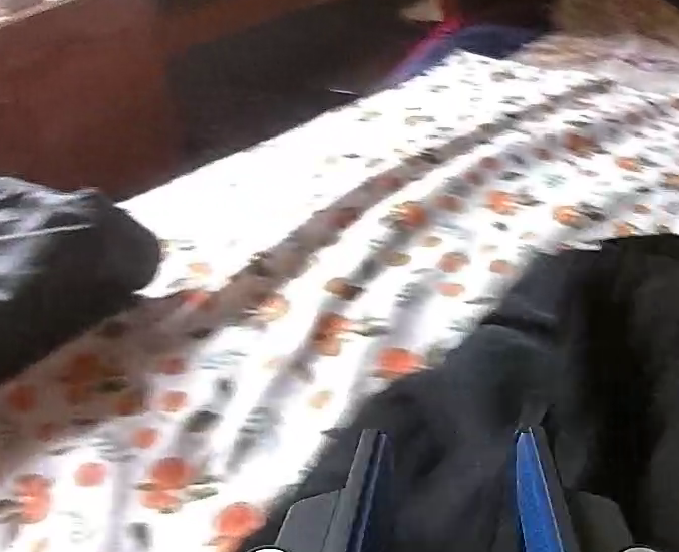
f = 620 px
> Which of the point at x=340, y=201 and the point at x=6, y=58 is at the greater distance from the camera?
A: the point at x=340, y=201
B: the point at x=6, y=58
B
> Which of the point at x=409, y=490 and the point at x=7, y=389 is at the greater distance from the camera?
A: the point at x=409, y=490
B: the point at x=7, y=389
B
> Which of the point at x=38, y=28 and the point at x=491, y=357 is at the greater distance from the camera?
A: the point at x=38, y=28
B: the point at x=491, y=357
A
